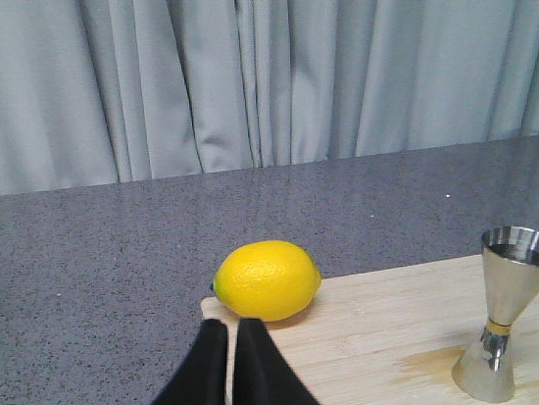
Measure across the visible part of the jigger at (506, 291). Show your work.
True size ≈ 12.3 cm
Endpoints: (482, 400), (521, 227)
Size in the image = √((521 - 482)² + (400 - 227)²) = 177 px
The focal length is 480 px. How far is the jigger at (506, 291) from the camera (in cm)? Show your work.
Distance from the camera = focal length · true size / size in the image = 480 · 12.3 / 177 = 33.4 cm
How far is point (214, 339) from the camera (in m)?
0.100
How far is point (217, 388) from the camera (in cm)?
8.2
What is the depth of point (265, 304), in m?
0.381
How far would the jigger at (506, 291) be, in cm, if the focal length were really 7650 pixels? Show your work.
Distance from the camera = focal length · true size / size in the image = 7650 · 12.3 / 177 = 531.6 cm
